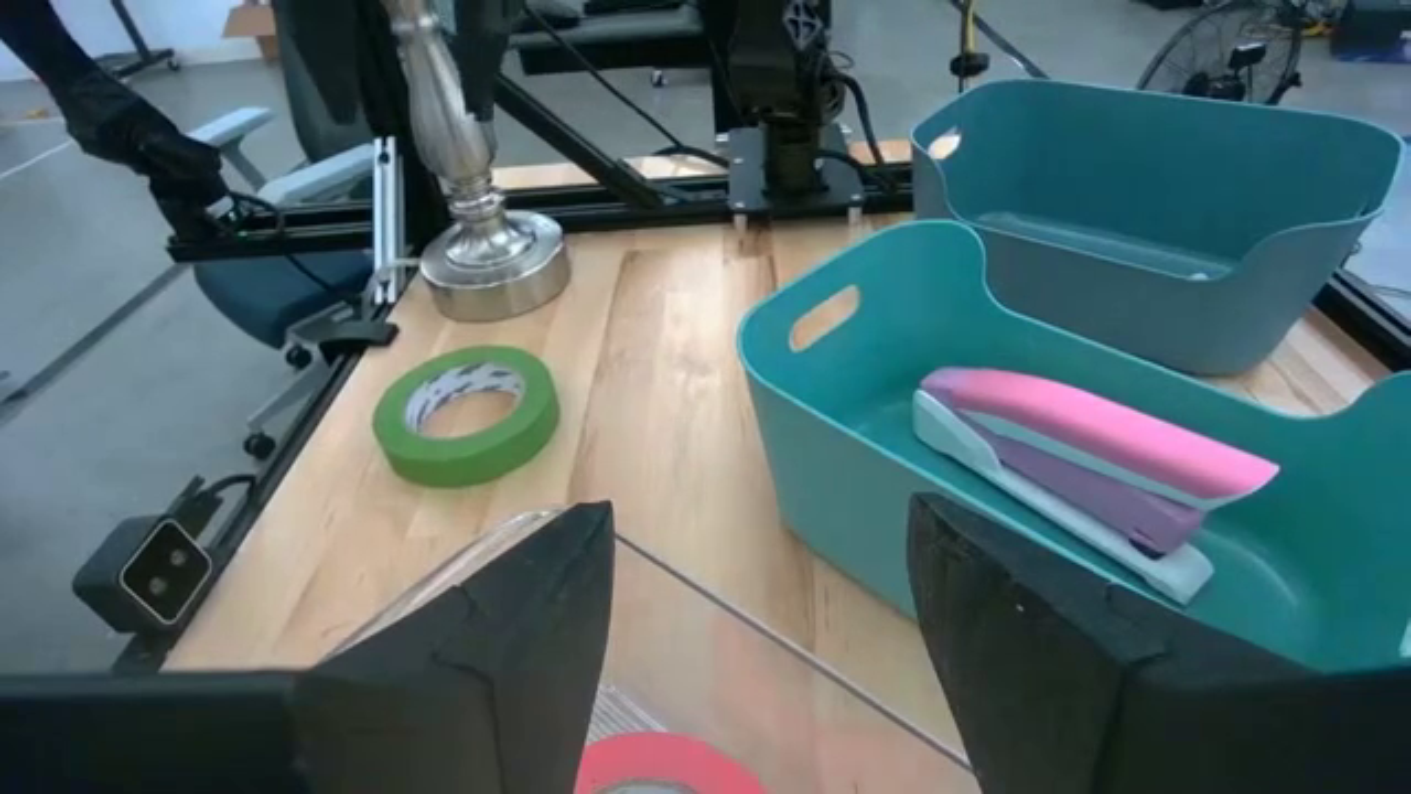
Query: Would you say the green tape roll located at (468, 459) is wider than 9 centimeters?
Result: Yes.
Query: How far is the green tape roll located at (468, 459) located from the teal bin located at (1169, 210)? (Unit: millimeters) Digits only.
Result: 557
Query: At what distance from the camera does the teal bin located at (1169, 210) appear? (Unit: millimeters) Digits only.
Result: 556
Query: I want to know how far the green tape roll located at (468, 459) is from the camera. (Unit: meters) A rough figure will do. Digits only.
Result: 0.44
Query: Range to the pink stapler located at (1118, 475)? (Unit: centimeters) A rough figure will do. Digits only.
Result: 34
